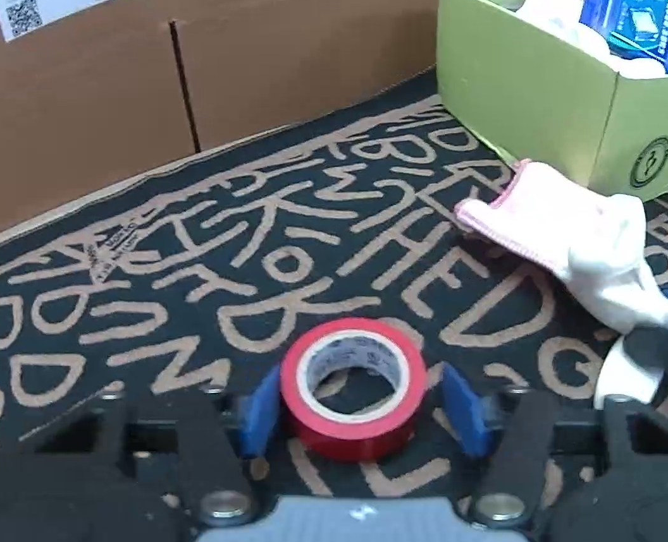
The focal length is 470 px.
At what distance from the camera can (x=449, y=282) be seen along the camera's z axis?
0.654 ft

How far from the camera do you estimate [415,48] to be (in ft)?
1.137

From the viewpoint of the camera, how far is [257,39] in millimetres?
281

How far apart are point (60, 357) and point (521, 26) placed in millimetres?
270

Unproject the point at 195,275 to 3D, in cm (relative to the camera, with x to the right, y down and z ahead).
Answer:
(-6.5, 0.2, 21.7)

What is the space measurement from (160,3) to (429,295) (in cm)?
22.4

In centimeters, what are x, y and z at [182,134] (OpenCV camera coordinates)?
(-10.2, -9.0, 29.6)

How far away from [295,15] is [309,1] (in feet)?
0.045

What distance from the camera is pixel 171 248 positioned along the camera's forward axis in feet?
0.763

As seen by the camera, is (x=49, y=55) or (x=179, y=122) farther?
(x=179, y=122)

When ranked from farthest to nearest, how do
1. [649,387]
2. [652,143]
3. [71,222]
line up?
1. [71,222]
2. [652,143]
3. [649,387]

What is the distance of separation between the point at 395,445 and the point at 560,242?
10.7 cm

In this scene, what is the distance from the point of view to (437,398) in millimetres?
159

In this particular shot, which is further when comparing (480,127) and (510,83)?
(480,127)

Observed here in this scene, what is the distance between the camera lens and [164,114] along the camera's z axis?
0.281 meters

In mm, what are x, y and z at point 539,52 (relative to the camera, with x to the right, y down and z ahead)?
(100, -107, 198)

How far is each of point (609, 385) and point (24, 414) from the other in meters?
0.232

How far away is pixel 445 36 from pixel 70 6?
0.231m

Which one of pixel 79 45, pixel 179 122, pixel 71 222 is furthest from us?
pixel 179 122

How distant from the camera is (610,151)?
0.189 metres

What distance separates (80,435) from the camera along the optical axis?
84 millimetres

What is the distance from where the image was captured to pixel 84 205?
26.9 centimetres

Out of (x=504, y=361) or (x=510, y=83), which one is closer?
(x=504, y=361)
